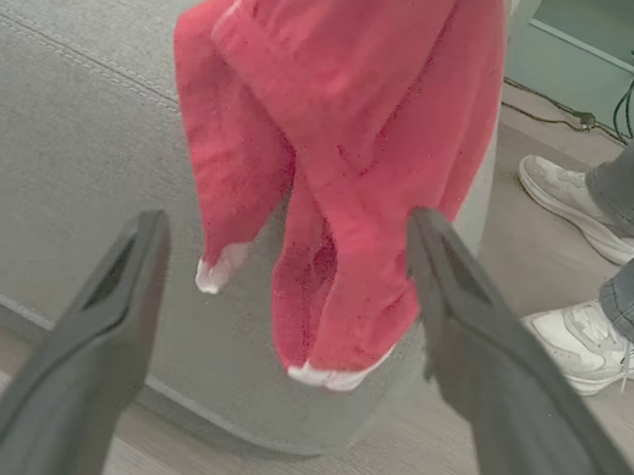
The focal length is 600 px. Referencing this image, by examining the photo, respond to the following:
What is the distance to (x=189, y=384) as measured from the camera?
0.45 m

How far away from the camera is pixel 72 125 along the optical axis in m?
0.37

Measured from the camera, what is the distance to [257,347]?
40.8 cm

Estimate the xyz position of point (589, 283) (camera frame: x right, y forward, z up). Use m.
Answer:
(0.454, 1.024, -0.076)

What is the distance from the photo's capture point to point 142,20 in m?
0.38

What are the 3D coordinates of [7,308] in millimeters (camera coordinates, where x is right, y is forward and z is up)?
(-243, 469, -55)

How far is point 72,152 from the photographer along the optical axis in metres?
0.38

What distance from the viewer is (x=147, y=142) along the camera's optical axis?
36.3 cm

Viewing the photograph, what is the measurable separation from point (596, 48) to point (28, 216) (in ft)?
5.18

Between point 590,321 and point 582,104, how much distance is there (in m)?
1.02

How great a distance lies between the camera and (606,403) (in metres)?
0.83

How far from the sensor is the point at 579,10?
5.058 ft

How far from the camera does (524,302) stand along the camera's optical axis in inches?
36.34

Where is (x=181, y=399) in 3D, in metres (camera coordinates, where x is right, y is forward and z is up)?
(-0.102, 0.460, -0.119)
